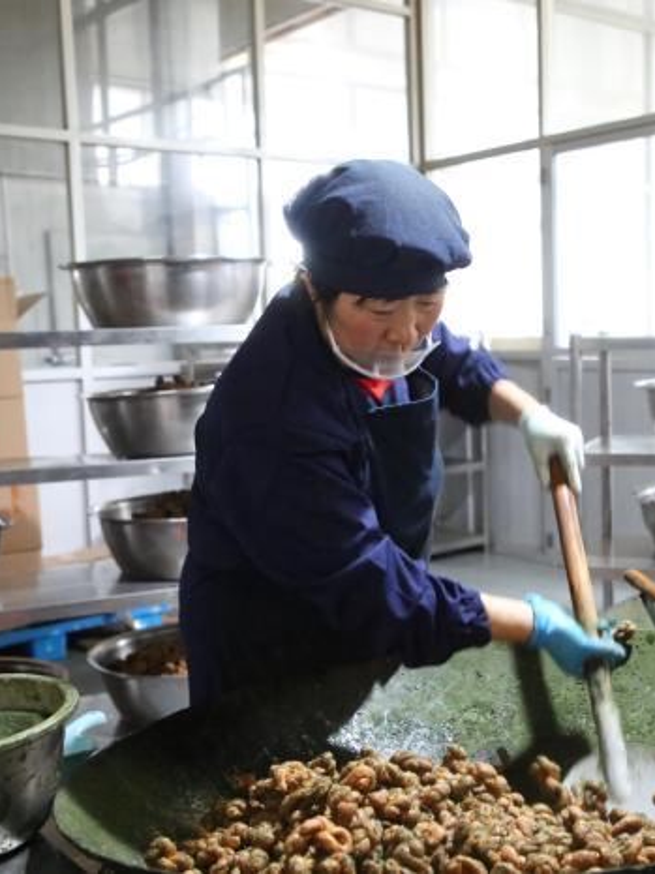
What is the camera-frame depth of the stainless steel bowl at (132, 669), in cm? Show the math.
Opposite edges: (87, 661), (181, 636)
Physical size across the line of sight ~ 26.4 cm
Size in pixels = sqrt((181 - 87)**2 + (661 - 636)**2) = 97 px
Focal length ~ 1030 px
Depth = focal length * physical size / size in pixels = 1030 * 26.4 / 97 = 280.3 cm
